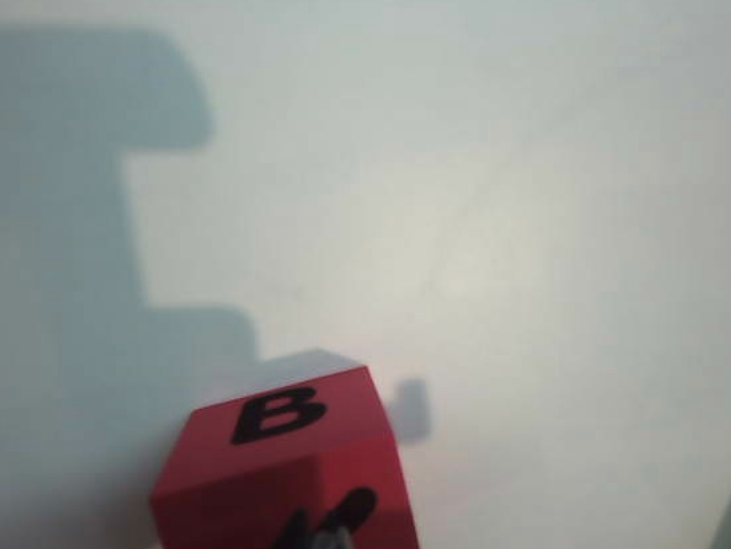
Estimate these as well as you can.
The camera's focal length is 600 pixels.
Depth-wise, the spot at (243, 544) or the spot at (544, 335): which comes first?
(a) the spot at (243, 544)
(b) the spot at (544, 335)
(a) the spot at (243, 544)
Looking at this photo, what's the depth of the spot at (460, 354)?
(a) 10.9 in
(b) 7.0 in
(b) 7.0 in
Which of the spot at (216, 536) and the spot at (439, 350) is at the front, depth-wise?
(a) the spot at (216, 536)
(b) the spot at (439, 350)
(a) the spot at (216, 536)
For this image, is the spot at (268, 60) less than 3 in away from the camera?
(a) Yes
(b) No
(b) No
Compute the depth of the spot at (706, 15) in camera coordinates.
(a) 29.4 in
(b) 6.9 in
(c) 14.2 in
(b) 6.9 in
